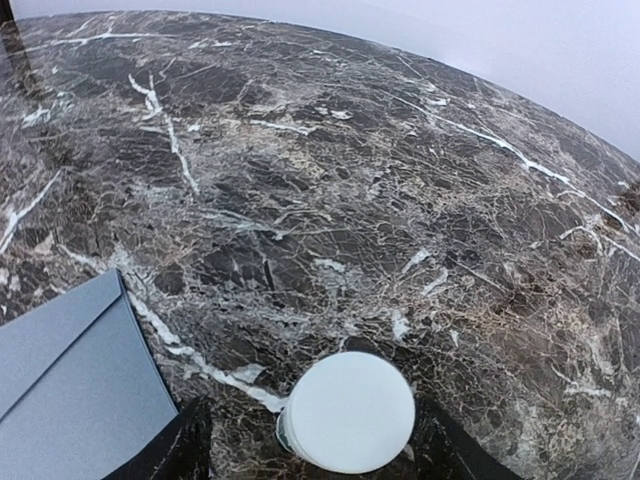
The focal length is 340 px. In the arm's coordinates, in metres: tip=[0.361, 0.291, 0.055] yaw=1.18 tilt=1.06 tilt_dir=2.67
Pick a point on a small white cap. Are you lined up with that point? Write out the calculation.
Small white cap: pixel (350, 412)
Going straight down, the gripper lands at: (311, 415)
Error right in the picture ≈ 0.002 m
Error up in the picture ≈ -0.004 m
Picture right, in the arm's axes = (cos(yaw), sin(yaw)) = (cos(1.18), sin(1.18)) = (0.381, 0.925)
Picture up, in the arm's axes = (-sin(yaw), cos(yaw)) = (-0.925, 0.381)
Move = error right × picture right + error up × picture up = 0.002 × (0.381, 0.925) + (-0.004) × (-0.925, 0.381) = (0.004, 0.000) m
Goal = tip + move = (0.361, 0.291) + (0.004, 0.000) = (0.365, 0.291) m
Length of the move = √(0.004² + 0.000²) = 0.004 m
Lined up (within 0.02 m)? 0.004 < 0.02, so yes
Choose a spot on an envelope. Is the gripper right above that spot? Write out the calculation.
Envelope: pixel (85, 399)
Going straight down, the gripper lands at: (311, 415)
Error right in the picture ≈ -0.094 m
Error up in the picture ≈ -0.001 m
Picture right, in the arm's axes = (cos(yaw), sin(yaw)) = (cos(1.18), sin(1.18)) = (0.381, 0.925)
Picture up, in the arm's axes = (-sin(yaw), cos(yaw)) = (-0.925, 0.381)
Move = error right × picture right + error up × picture up = -0.094 × (0.381, 0.925) + (-0.001) × (-0.925, 0.381) = (-0.035, -0.087) m
Goal = tip + move = (0.361, 0.291) + (-0.035, -0.087) = (0.326, 0.204) m
Length of the move = √((-0.035)² + (-0.087)²) = 0.094 m
Lined up (within 0.02 m)? 0.094 ≥ 0.02, so no
